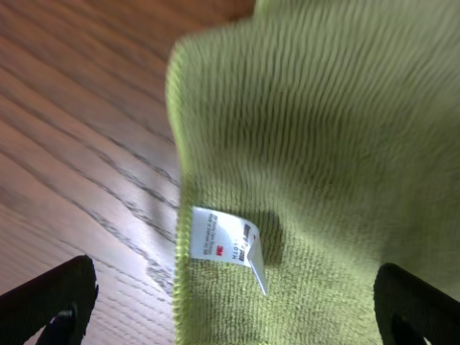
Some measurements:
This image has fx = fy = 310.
In the end effector frame, the vertical misalignment between the approach axis and the green cloth seen at (356, 104) is 4.8 centimetres up.
The side-to-side move that centers the gripper on the small white label seen at (224, 235) is 0.4 centimetres to the left.
To line up with the green cloth seen at (356, 104), the gripper must shift right.
For the fingertips to be even with the green cloth seen at (356, 104), the arm must advance 3.1 centimetres.
The approach depth from the fingertips to the small white label seen at (224, 235) is about 2.6 centimetres.
